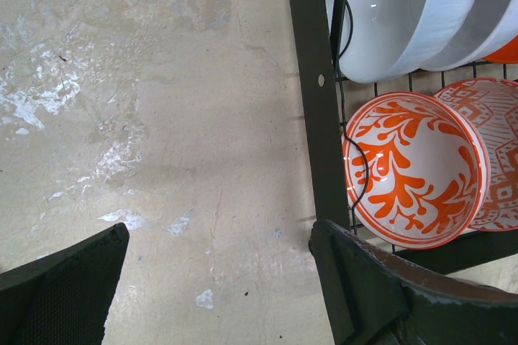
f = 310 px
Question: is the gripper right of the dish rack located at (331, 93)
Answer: no

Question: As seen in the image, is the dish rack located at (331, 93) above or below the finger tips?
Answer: above

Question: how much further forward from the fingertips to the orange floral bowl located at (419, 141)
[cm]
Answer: 10.7 centimeters

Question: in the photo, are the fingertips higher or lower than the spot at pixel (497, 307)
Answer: higher

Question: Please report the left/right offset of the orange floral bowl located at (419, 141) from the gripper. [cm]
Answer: right 15.3 centimeters

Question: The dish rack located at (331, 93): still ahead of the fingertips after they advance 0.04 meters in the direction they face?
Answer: yes

